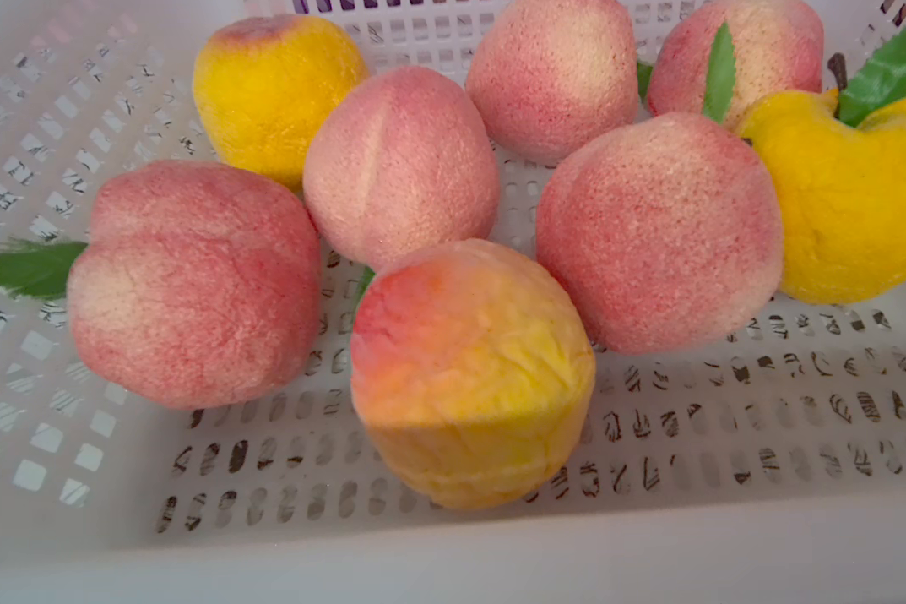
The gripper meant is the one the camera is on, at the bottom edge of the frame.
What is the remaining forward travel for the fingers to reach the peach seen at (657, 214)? Around 81 millimeters
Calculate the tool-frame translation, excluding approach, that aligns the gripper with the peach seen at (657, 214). Right: 33 millimeters; up: 34 millimeters
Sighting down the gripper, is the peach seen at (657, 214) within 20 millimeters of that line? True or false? False
